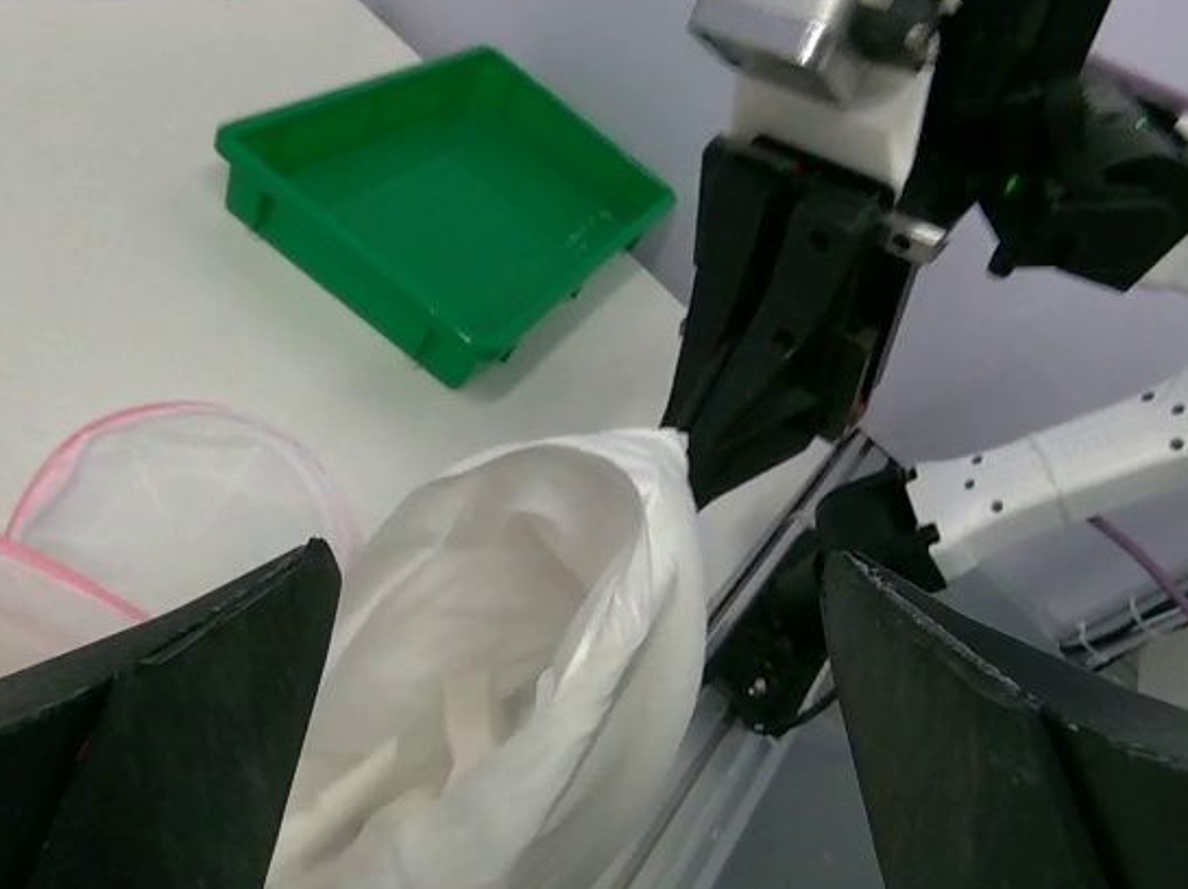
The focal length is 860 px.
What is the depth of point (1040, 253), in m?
0.322
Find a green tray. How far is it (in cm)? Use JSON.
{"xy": [437, 190], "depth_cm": 75.7}
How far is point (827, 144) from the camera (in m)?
0.246
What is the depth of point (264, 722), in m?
0.120
